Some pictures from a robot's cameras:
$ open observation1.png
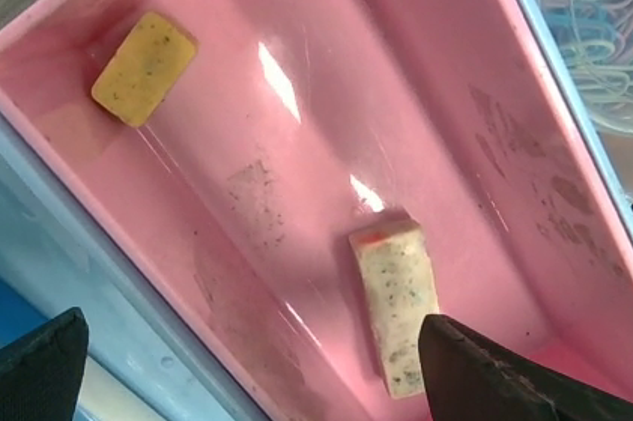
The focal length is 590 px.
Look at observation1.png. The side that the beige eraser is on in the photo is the left.
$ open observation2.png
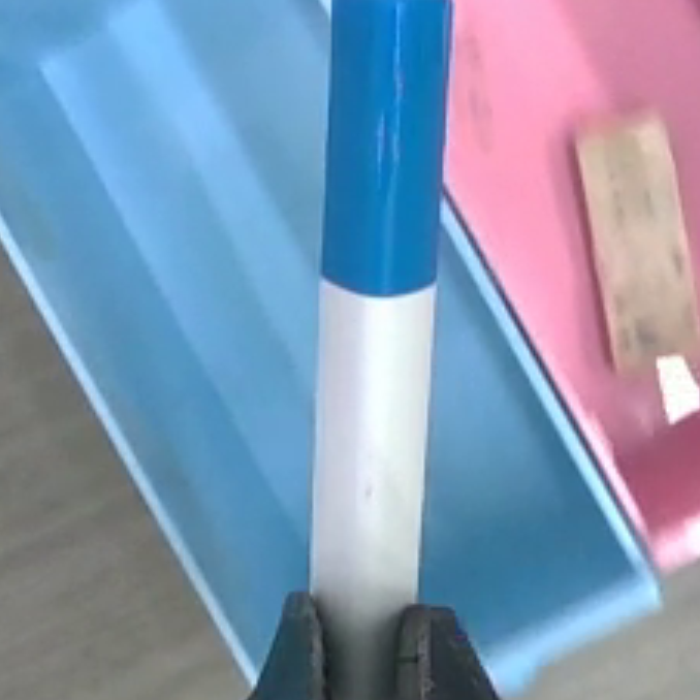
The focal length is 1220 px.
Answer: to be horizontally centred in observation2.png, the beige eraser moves left.
